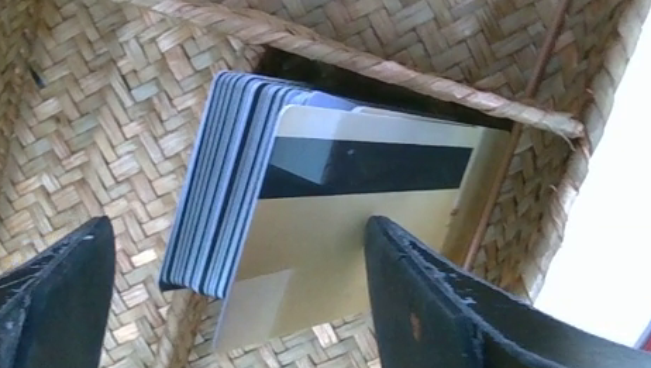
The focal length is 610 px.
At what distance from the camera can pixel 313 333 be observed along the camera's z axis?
0.228 m

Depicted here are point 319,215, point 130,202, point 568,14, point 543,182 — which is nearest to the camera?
point 319,215

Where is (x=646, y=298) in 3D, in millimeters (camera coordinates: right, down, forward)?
(107, 38, 221)

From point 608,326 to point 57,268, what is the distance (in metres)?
0.191

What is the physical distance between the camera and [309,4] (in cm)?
20.1

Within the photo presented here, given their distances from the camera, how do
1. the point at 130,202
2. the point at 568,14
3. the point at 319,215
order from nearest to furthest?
the point at 319,215 → the point at 568,14 → the point at 130,202

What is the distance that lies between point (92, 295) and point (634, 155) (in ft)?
0.577

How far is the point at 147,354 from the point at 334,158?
140mm

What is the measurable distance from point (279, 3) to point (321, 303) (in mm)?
102

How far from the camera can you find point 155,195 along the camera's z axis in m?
0.219

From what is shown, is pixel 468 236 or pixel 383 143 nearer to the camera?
pixel 383 143

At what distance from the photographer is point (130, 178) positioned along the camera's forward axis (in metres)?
0.218

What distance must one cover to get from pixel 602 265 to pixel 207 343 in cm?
14.2

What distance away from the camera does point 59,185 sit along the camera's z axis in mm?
220

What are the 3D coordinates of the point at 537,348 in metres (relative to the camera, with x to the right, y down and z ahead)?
(0.025, 0.020, 0.078)

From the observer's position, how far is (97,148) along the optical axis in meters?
0.216

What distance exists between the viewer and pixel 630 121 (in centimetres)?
20.8

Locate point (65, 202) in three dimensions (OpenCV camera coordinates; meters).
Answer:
(-0.098, 0.007, 0.222)

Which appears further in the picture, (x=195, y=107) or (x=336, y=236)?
(x=195, y=107)

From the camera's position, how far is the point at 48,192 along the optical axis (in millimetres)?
221

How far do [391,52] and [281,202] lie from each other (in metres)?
0.093

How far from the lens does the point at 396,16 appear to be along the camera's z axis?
0.660 feet
